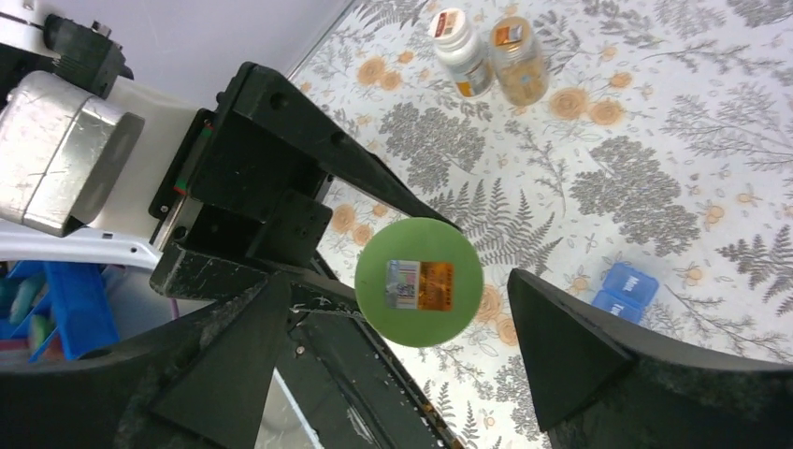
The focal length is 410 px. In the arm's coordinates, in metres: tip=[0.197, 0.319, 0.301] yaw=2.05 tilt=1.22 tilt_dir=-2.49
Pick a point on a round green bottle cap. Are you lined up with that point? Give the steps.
Round green bottle cap: at (420, 282)
Spot straight below the gripper: (404, 280)
Offset right in the picture: about 0.005 m
Offset up in the picture: about -0.001 m
Picture right, in the arm's axes = (cos(yaw), sin(yaw)) = (cos(2.05), sin(2.05)) = (-0.461, 0.887)
Picture up, in the arm's axes = (-sin(yaw), cos(yaw)) = (-0.887, -0.461)
Move = offset right * picture right + offset up * picture up = 0.005 * (-0.461, 0.887) + (-0.001) * (-0.887, -0.461) = (-0.001, 0.005) m
New position = tip + move = (0.197, 0.319) + (-0.001, 0.005) = (0.196, 0.324) m
Length of the move = sqrt((-0.001)^2 + 0.005^2) = 0.005 m
Lined up (within 0.02 m)? 0.005 < 0.02, so yes
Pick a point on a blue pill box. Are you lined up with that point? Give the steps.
Blue pill box: at (628, 284)
Spot straight below the gripper: (404, 280)
Offset right in the picture: about 0.090 m
Offset up in the picture: about 0.031 m
Picture right, in the arm's axes = (cos(yaw), sin(yaw)) = (cos(2.05), sin(2.05)) = (-0.461, 0.887)
Picture up, in the arm's axes = (-sin(yaw), cos(yaw)) = (-0.887, -0.461)
Move = offset right * picture right + offset up * picture up = 0.090 * (-0.461, 0.887) + 0.031 * (-0.887, -0.461) = (-0.069, 0.066) m
New position = tip + move = (0.197, 0.319) + (-0.069, 0.066) = (0.128, 0.385) m
Length of the move = sqrt((-0.069)^2 + 0.066^2) = 0.095 m
Lined up (within 0.02 m)? 0.095 >= 0.02, so no
